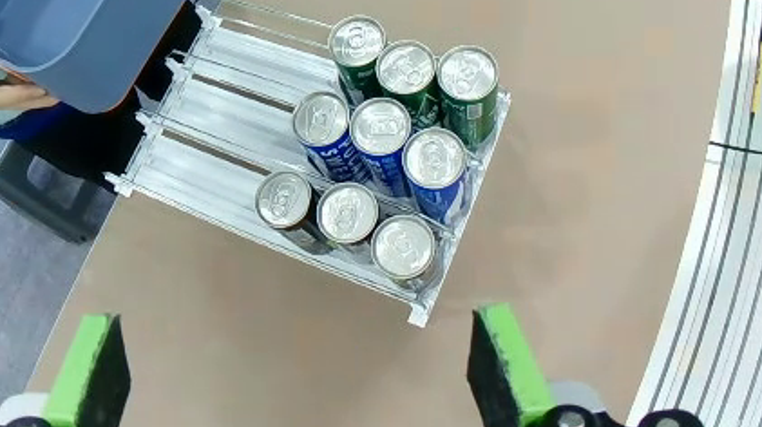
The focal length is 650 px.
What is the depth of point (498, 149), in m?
0.645
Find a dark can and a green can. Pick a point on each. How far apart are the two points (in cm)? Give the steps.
Dark can: pixel (323, 113), depth ≈ 55.5 cm
Green can: pixel (467, 69), depth ≈ 53.4 cm
Gap across the image ≈ 12.6 cm
Depth gap = 55.5 − 53.4 = 2.1 cm
Total distance = √(gap across the image² + depth gap²) = √(12.6² + 2.1²) = 12.8 cm
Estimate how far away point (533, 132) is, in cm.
64.2
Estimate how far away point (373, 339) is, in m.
0.604
